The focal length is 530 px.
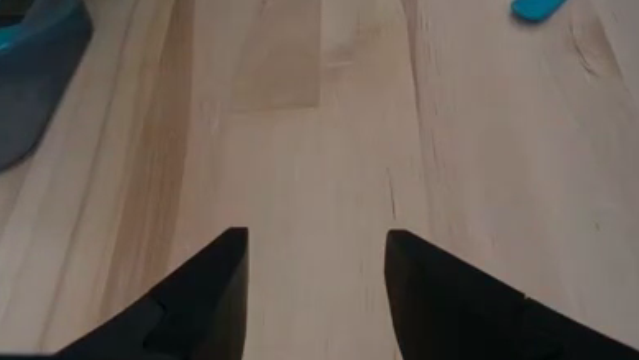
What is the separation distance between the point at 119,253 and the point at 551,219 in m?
0.183

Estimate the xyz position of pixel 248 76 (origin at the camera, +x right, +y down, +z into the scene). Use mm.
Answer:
(-38, -55, 281)

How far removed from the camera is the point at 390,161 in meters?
0.242

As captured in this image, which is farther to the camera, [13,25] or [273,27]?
[273,27]

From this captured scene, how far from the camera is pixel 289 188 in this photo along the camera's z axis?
0.790 ft

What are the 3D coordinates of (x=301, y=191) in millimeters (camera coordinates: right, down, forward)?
(-9, 5, 239)

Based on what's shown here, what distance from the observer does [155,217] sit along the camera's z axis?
0.241 meters

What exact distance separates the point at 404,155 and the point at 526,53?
83 millimetres

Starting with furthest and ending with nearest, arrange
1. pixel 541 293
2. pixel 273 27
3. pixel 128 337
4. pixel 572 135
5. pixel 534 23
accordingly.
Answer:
pixel 273 27 → pixel 534 23 → pixel 572 135 → pixel 541 293 → pixel 128 337

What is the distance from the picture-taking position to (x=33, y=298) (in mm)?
227

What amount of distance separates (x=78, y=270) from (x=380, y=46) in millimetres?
184

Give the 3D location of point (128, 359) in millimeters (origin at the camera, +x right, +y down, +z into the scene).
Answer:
(-21, 19, 57)

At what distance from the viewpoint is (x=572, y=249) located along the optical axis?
0.693ft

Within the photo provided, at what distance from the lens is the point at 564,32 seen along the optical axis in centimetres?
26.9

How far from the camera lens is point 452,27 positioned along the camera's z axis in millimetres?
280

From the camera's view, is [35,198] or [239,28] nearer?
[35,198]

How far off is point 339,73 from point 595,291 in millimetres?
150

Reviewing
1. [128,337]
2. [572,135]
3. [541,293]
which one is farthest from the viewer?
[572,135]

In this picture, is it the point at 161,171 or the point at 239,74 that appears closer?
the point at 161,171

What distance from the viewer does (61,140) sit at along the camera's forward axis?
274 mm

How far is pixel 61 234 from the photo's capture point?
24.3cm

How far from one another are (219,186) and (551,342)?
19.7 cm

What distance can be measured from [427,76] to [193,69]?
0.126 metres
